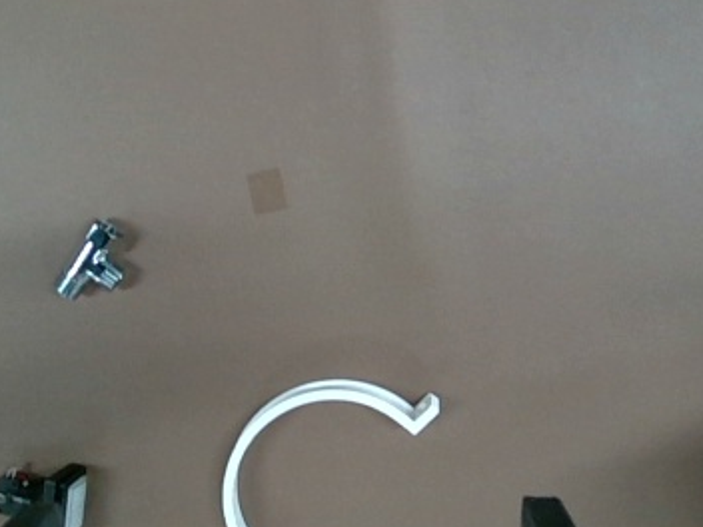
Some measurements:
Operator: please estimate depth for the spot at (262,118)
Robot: 54 centimeters.
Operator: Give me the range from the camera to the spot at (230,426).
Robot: 57 centimeters.
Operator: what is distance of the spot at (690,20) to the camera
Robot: 53 centimeters.
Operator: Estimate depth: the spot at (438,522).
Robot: 58 centimeters.
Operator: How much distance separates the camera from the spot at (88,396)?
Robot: 56 centimeters.
